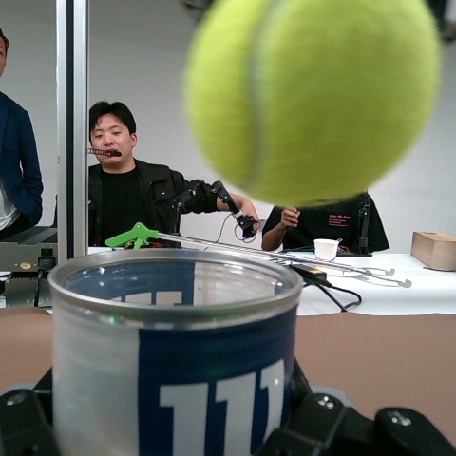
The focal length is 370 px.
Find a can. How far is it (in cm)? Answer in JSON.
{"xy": [175, 366], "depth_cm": 8.9}
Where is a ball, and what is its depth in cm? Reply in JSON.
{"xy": [313, 96], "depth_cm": 17.4}
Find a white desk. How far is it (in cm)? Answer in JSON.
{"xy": [429, 289], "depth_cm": 93.1}
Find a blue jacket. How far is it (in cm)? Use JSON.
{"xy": [13, 150], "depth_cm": 159.3}
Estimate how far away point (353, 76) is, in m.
0.170
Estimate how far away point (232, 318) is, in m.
0.091
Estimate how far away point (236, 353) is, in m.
0.092
